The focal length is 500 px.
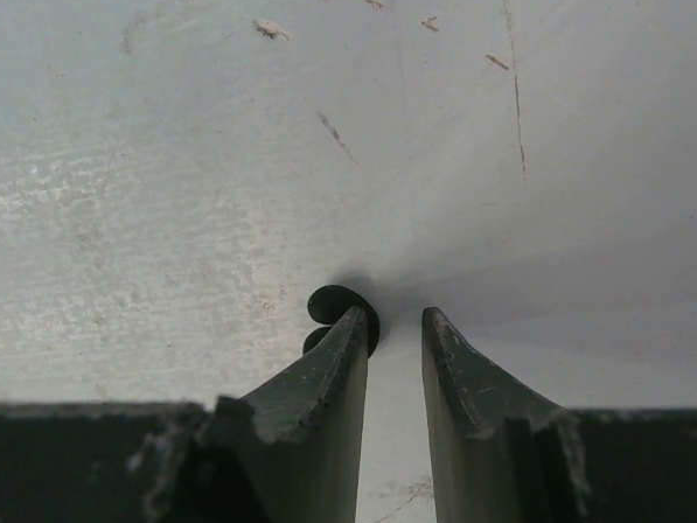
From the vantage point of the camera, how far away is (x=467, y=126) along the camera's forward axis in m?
0.13

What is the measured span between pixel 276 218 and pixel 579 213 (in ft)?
0.28

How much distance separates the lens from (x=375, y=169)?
0.14 meters

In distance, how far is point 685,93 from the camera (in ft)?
0.37

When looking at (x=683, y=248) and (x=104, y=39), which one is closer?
(x=683, y=248)

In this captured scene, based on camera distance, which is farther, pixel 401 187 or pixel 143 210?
pixel 143 210

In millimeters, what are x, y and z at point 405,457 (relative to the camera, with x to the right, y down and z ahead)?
(20, 66, 170)

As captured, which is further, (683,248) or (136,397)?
(136,397)

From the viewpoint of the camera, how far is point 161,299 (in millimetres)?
177

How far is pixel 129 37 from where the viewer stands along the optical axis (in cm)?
14.9

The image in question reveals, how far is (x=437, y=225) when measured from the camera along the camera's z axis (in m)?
0.14

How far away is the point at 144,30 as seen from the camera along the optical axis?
0.15 meters

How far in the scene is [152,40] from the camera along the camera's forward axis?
14.7 centimetres

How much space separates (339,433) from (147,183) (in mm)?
105

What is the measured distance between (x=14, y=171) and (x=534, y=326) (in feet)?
0.57

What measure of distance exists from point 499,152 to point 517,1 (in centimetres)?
3.6

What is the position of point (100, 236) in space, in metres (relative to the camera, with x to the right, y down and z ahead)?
(-0.082, -0.008, 0.175)

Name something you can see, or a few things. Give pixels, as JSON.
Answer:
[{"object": "black earbud", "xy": [333, 307]}]
